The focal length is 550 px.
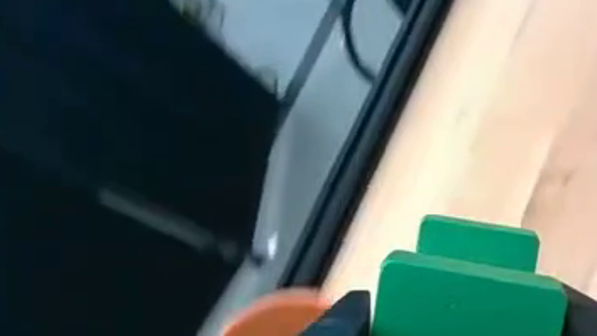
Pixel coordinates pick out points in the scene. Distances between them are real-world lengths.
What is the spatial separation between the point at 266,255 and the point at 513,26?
4.146ft

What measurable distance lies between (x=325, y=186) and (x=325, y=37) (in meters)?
1.544

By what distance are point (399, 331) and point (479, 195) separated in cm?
24.7

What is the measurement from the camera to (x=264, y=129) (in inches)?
68.14

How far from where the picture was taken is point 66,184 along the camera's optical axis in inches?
48.56

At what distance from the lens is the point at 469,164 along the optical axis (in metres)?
0.328

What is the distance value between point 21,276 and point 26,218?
13.0 centimetres

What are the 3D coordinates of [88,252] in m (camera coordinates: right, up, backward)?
(-0.461, -0.193, -1.302)

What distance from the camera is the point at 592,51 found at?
0.312m

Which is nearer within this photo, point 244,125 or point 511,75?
point 511,75

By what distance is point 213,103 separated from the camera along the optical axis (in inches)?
62.39

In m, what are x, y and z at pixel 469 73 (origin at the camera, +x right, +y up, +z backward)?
(0.115, 0.064, -0.361)

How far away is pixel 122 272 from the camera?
4.474 feet

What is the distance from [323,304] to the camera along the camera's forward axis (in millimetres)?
202

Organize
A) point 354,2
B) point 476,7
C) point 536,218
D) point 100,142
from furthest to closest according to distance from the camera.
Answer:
point 354,2 → point 100,142 → point 476,7 → point 536,218

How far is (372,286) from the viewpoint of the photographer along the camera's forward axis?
1.081ft

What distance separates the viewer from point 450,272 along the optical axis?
0.274 feet

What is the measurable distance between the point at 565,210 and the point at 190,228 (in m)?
1.237

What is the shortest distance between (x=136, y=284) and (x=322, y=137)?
0.645 m

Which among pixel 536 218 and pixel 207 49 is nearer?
pixel 536 218

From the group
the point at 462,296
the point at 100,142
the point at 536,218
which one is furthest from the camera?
the point at 100,142

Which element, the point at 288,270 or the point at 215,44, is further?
the point at 215,44

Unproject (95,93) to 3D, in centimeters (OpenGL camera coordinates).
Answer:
(-43.6, 15.8, -131.3)
